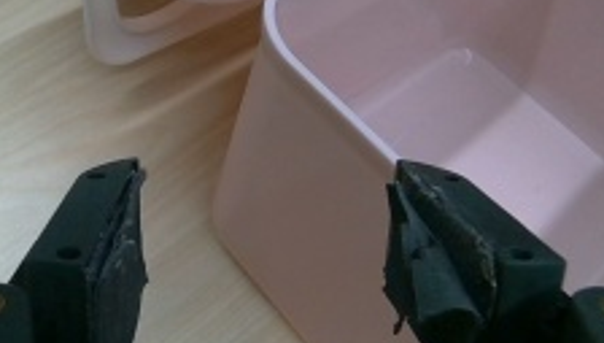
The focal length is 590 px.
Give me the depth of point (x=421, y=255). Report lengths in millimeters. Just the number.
94
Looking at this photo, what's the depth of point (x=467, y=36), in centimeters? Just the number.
34.5
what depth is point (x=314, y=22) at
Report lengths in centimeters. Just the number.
20.3
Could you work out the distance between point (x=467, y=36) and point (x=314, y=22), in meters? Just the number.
0.169
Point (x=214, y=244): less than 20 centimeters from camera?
nope
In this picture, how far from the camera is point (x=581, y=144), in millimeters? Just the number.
342
